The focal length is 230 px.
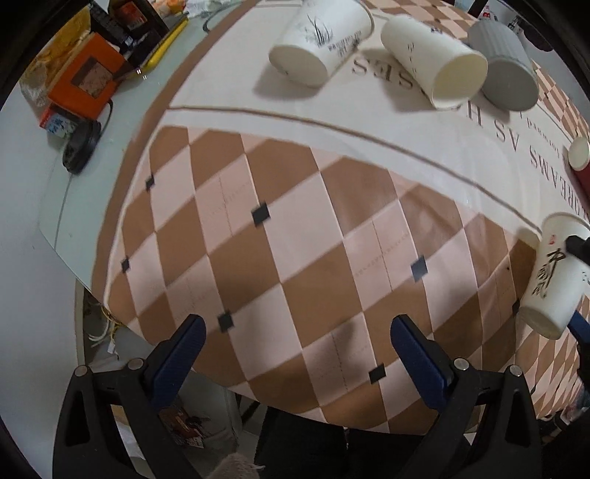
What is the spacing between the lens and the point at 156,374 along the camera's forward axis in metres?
0.060

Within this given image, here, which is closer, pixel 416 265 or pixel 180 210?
pixel 416 265

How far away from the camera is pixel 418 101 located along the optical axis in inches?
5.31

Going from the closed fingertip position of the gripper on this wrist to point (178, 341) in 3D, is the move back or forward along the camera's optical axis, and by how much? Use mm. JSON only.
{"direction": "back", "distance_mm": 50}

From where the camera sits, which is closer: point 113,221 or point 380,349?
point 380,349

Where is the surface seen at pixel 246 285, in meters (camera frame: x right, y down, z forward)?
(-0.032, 0.024, 0.144)

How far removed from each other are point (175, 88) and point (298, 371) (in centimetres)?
28.1

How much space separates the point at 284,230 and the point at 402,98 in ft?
0.466

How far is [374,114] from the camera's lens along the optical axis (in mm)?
139

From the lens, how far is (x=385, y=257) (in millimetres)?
134

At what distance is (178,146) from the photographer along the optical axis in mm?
158

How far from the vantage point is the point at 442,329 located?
4.96 inches

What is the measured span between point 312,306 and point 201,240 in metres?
0.088

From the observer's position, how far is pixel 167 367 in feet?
0.221

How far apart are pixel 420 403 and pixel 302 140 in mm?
214

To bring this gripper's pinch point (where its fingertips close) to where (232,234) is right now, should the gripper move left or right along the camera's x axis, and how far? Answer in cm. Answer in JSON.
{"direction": "left", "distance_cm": 4.2}

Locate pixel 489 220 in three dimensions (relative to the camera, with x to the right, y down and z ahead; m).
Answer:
(0.147, -0.021, 0.124)

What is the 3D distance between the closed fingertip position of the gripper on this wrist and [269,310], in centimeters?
2.0

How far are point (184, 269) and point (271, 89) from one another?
157 mm

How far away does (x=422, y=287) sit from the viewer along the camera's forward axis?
5.11 inches

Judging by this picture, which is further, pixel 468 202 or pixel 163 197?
pixel 163 197

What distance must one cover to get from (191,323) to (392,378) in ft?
0.435

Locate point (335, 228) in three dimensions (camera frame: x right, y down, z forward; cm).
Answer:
(2.4, -1.3, 13.9)

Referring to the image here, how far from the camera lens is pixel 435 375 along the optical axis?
0.061m

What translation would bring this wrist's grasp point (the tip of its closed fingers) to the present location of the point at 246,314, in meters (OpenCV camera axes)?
(-0.032, 0.008, 0.012)
